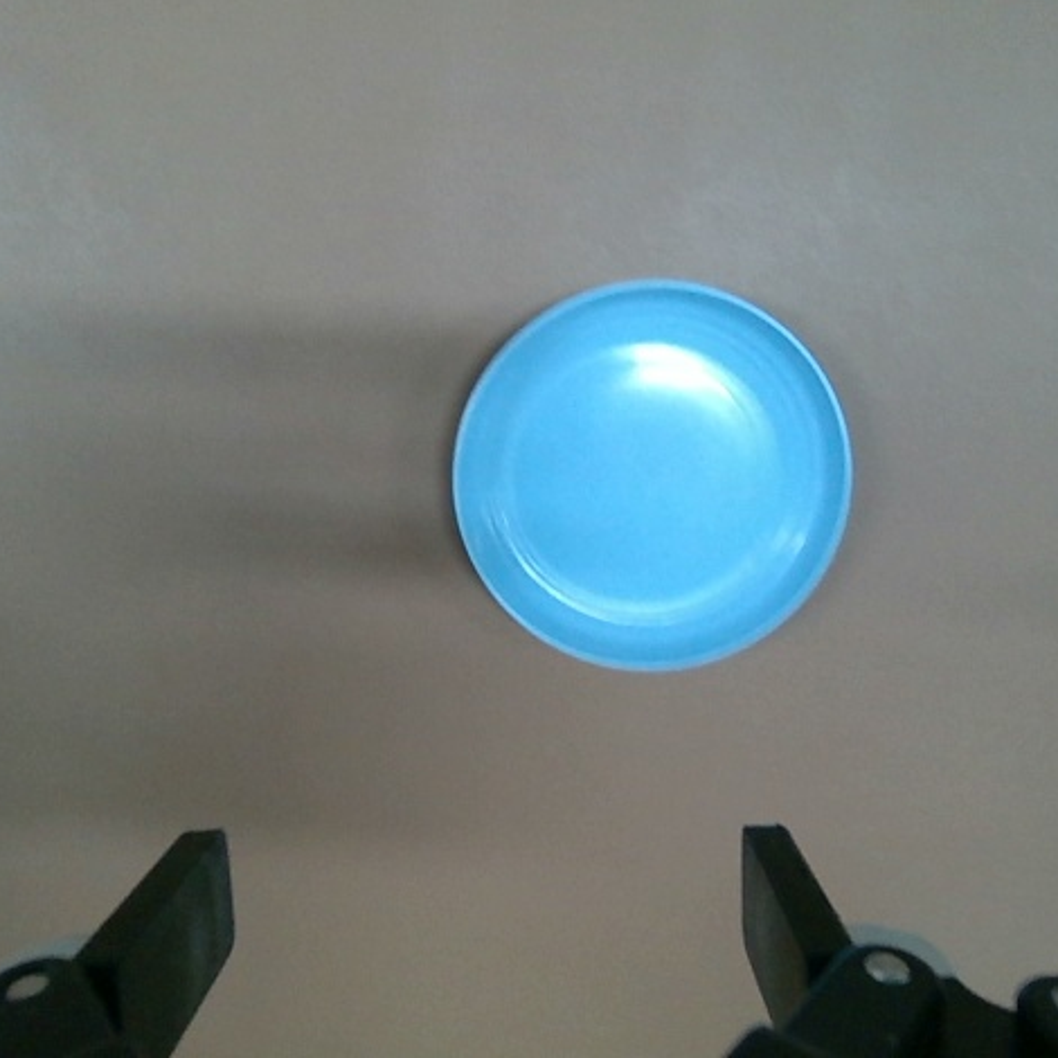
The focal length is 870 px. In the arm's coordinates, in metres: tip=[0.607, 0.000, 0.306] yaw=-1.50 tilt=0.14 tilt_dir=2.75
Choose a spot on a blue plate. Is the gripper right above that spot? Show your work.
Blue plate: at (653, 449)
Where the gripper would land: (555, 497)
Gap right in the image ≈ 0.050 m
Gap up in the image ≈ 0.026 m
Image right, in the arm's axes = (cos(yaw), sin(yaw)) = (cos(-1.50), sin(-1.50)) = (0.071, -0.997)
Image up, in the arm's axes = (-sin(yaw), cos(yaw)) = (0.997, 0.071)
Move = gap right × image right + gap up × image up = 0.050 × (0.071, -0.997) + 0.026 × (0.997, 0.071) = (0.029, -0.048) m
Target = tip + move = (0.607, 0.000) + (0.029, -0.048) = (0.636, -0.048) m
Length of the move = √(0.029² + (-0.048)²) = 0.056 m
Lined up (within 0.02 m)? 0.056 ≥ 0.02, so no
